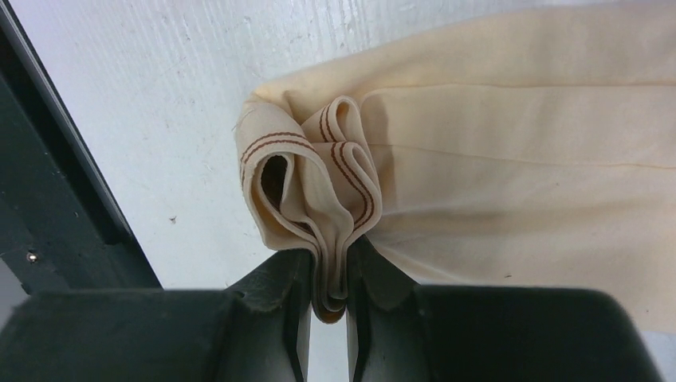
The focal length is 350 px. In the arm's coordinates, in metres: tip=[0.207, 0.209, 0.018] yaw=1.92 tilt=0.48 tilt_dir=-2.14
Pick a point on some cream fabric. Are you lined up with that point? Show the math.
Cream fabric: pixel (473, 142)
Spot straight below the gripper: (333, 223)
Gap right in the picture ~ 0.052 m
Gap up in the picture ~ 0.045 m
Picture right, in the arm's axes = (cos(yaw), sin(yaw)) = (cos(1.92), sin(1.92)) = (-0.342, 0.940)
Picture up, in the arm's axes = (-sin(yaw), cos(yaw)) = (-0.940, -0.342)
Move = gap right * picture right + gap up * picture up = 0.052 * (-0.342, 0.940) + 0.045 * (-0.940, -0.342) = (-0.060, 0.033) m
Goal = tip + move = (0.207, 0.209) + (-0.060, 0.033) = (0.147, 0.242) m
Length of the move = sqrt((-0.060)**2 + 0.033**2) = 0.068 m
Lined up (within 0.02 m)? 0.068 >= 0.02, so no
